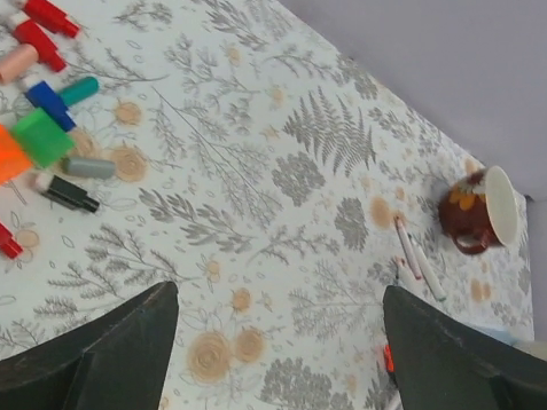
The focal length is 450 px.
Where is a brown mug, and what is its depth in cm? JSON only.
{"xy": [479, 212], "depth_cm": 57.4}
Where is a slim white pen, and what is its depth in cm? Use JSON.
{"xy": [405, 243], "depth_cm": 56.4}
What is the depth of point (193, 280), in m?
0.352
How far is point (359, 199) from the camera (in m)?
0.517
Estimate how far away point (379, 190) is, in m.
0.548
